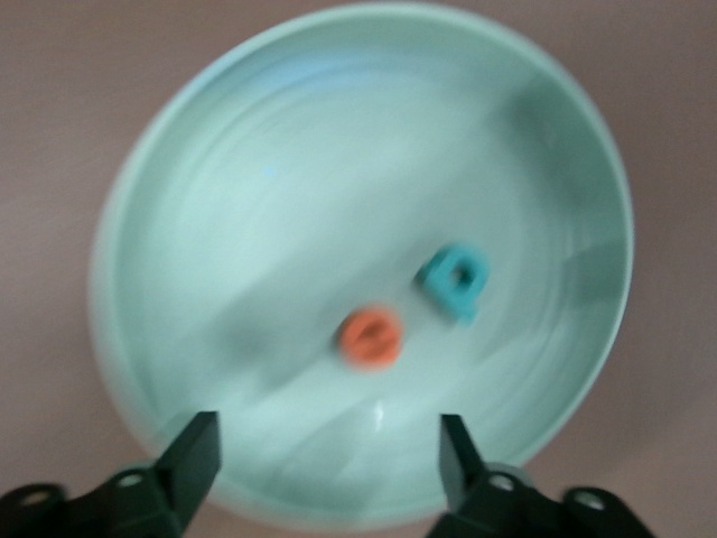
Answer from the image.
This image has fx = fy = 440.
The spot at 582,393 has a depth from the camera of 7.4 in.
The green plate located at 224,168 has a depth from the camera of 5.9 in.
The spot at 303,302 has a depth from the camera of 6.9 in.
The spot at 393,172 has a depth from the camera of 6.5 in.
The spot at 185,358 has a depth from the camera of 6.5 in.
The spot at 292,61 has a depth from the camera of 5.5 in.
